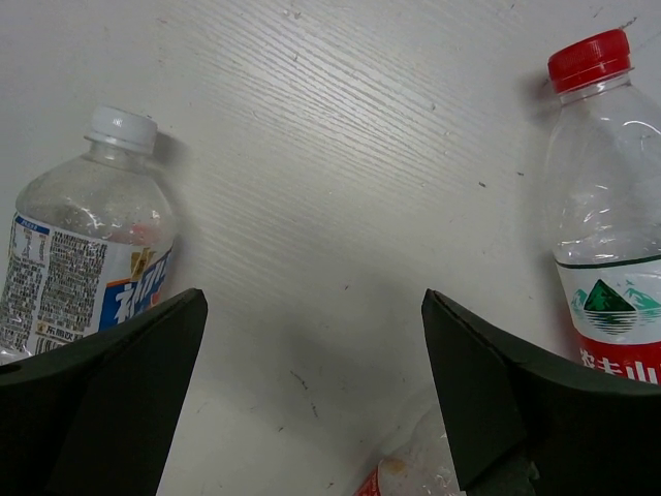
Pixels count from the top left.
Query: If this photo were mirrored horizontally, which would appear on the right, the red-labelled bottle seen at (609, 249) or the blue-labelled white-capped bottle seen at (82, 249)?
(1) the red-labelled bottle (2) the blue-labelled white-capped bottle
Result: 2
Query: Picture this frame reflected across its vertical center line. On which side of the blue-labelled white-capped bottle seen at (82, 249), left or right, does the red-labelled bottle seen at (609, 249) land?
(1) right (2) left
Result: 2
